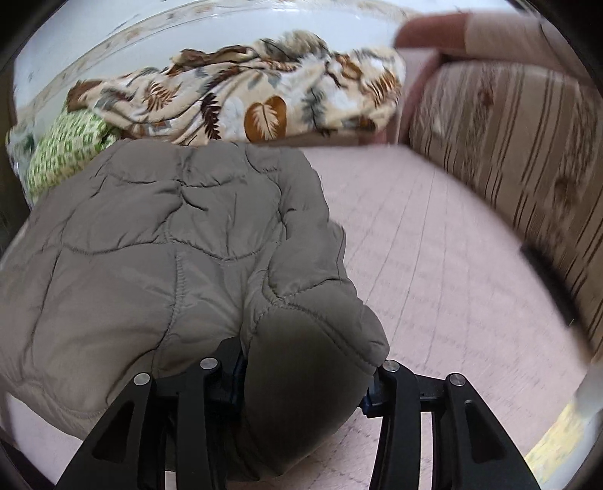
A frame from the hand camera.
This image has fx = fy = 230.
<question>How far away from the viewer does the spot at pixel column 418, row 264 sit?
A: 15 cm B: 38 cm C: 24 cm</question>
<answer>C</answer>
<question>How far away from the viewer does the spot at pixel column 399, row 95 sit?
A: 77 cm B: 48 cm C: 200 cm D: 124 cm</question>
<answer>B</answer>
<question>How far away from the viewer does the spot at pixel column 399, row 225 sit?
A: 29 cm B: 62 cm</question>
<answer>A</answer>
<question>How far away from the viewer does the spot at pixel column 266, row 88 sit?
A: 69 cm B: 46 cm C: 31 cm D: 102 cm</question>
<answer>B</answer>
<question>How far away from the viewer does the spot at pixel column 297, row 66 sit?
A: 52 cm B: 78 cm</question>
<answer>A</answer>
